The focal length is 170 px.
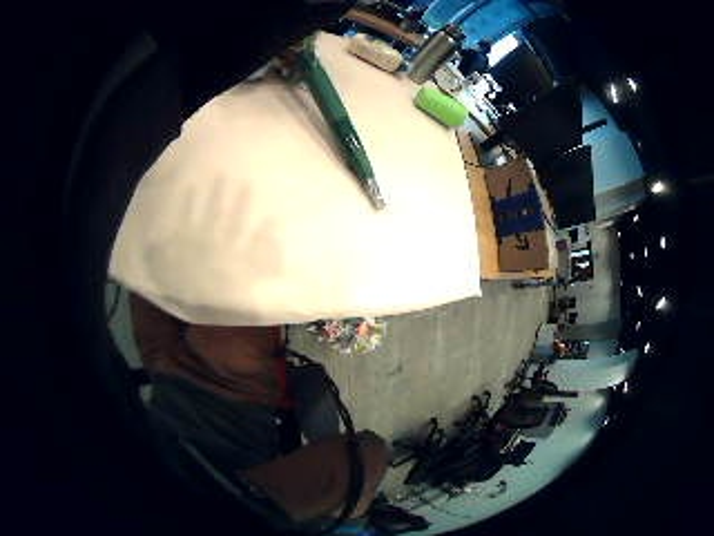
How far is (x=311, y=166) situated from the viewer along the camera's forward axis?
207mm

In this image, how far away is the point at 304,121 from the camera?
20.8 cm

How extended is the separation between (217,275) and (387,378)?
4.269 ft

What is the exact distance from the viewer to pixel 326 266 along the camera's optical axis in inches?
8.08

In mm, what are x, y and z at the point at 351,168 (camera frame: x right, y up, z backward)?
(-13, 108, -234)

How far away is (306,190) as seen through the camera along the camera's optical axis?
202 mm

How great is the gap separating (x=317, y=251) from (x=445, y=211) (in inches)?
10.00

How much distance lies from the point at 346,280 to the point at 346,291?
0.047 feet

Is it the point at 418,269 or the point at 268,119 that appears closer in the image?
the point at 268,119

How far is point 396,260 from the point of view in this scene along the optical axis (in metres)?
0.250

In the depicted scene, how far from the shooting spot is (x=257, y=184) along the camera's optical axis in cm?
17.6

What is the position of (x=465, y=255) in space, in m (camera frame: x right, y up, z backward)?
(0.222, -0.024, -0.330)

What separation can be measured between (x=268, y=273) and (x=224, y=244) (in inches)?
2.34

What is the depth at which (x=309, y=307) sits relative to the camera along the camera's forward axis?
192 millimetres

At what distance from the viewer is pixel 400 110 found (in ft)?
0.991

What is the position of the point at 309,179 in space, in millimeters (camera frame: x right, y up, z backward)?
(-65, 81, -204)

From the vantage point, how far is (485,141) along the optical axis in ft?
1.588

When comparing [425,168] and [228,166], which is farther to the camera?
[425,168]

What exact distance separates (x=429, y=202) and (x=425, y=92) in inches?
10.84

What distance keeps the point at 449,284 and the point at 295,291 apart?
26.8cm

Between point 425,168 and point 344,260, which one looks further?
point 425,168
